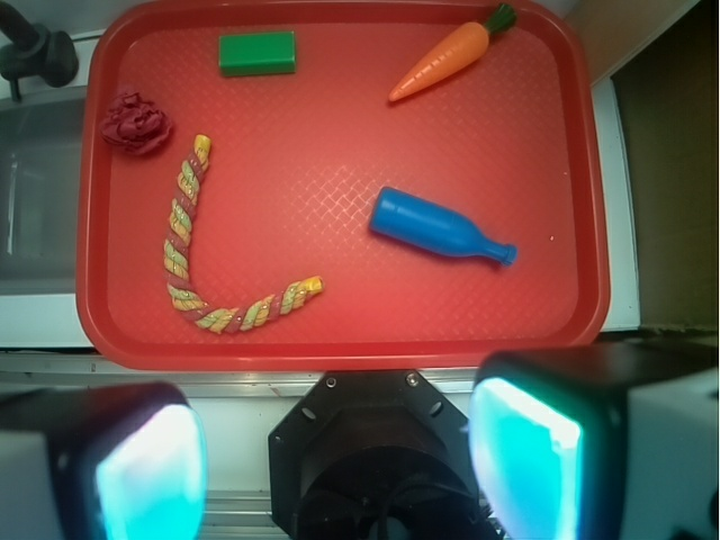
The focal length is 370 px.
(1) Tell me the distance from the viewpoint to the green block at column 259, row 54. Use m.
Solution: 0.273m.
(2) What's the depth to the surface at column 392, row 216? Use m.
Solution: Somewhere near 0.252m.
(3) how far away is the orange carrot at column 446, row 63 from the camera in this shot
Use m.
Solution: It's 0.268m away.
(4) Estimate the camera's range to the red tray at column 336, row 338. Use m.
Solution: Approximately 0.273m.
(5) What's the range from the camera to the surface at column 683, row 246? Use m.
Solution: Maybe 0.241m.
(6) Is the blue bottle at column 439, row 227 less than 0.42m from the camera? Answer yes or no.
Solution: yes
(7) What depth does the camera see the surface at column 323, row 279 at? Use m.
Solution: The depth is 0.275m.
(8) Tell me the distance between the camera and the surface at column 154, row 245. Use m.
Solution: Approximately 0.275m.
